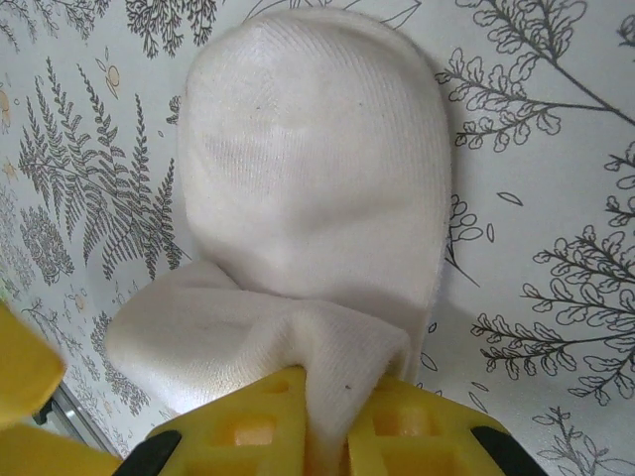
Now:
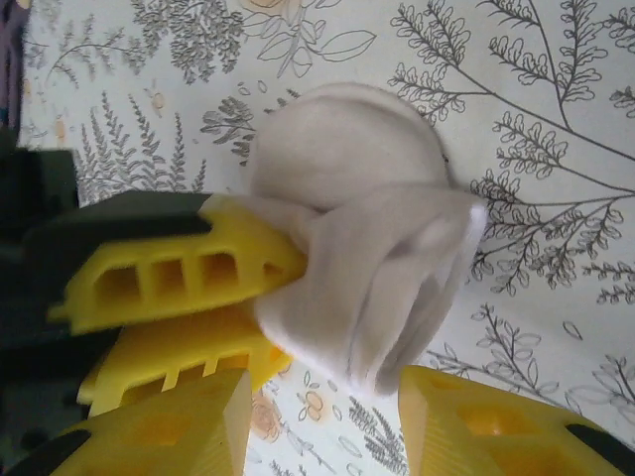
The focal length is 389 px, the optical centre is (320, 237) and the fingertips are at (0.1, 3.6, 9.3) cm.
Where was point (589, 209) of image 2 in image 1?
out of view
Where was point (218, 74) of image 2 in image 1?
[188, 46]
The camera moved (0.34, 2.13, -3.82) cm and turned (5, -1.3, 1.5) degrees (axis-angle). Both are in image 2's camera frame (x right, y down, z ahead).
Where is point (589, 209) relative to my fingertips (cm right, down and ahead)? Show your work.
Match in image 1: out of view, so can't triangulate
Depth by eye: about 9.4 cm
Right of the camera = (x - centre x) * depth / focal length = (589 - 320) * 9.4 / 389 = 6.5 cm
Down from the camera = (y - centre y) * depth / focal length = (209 - 237) * 9.4 / 389 = -0.7 cm
Offset = (right, down, depth) - fingertips = (6.5, -0.7, 9.4) - (0.1, 3.6, 9.3) = (6.4, -4.3, 0.1) cm
If I closed now, would that point be between the fingertips? no
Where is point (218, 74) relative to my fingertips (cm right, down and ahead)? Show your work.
Match in image 1: (188, 46)
Lens distortion: small
Without the rotation = (188, 46) rotated by (-5, 1.3, -1.5) degrees = (198, 91)
Shift in x = 198 - 218 = -20 px
Pixels from centre = 198 - 320 = -122 px
Depth = (focal length * move right - pixels from centre * move ahead) / shift = (389 * 0.34 - (-122) * (-3.82)) / (-20) = (132.26 - 466.04) / (-20) = -333.78 / (-20) = 16.7 cm
Right of the camera = (x - centre x) * depth / focal length = (218 - 320) * 16.7 / 389 = -4.4 cm
Down from the camera = (y - centre y) * depth / focal length = (74 - 237) * 16.7 / 389 = -7.0 cm
Offset = (right, down, depth) - fingertips = (-4.4, -7.0, 16.7) - (0.1, 3.6, 9.3) = (-4.5, -10.6, 7.4) cm
If I closed now, would that point be between the fingertips? no
